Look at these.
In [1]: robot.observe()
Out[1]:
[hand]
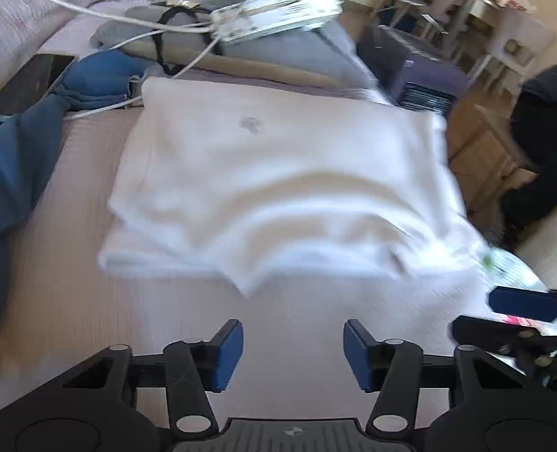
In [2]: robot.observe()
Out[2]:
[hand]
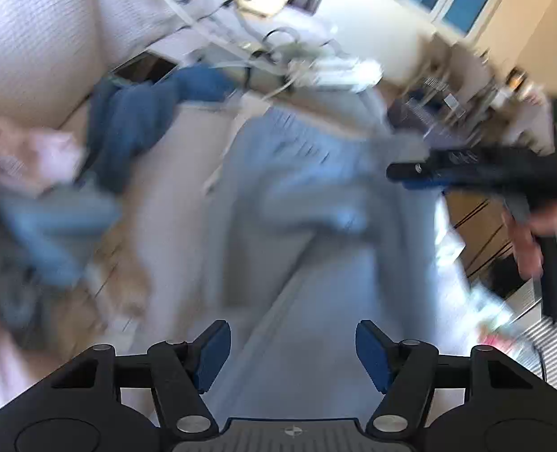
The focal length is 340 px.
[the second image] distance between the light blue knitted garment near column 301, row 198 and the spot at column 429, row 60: 3.169 m
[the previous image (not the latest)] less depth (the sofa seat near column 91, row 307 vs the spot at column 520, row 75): the sofa seat near column 91, row 307
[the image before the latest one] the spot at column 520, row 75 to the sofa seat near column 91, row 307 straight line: 2.922 m
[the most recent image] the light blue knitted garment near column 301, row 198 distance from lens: 0.341 m
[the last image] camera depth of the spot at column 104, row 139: 0.303 m
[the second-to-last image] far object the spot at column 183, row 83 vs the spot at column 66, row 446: the spot at column 183, row 83
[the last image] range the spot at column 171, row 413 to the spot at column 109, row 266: 0.213 m
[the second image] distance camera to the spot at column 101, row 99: 0.361 m
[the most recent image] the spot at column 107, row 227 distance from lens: 0.219 m
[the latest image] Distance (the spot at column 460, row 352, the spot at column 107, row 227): 0.380 m
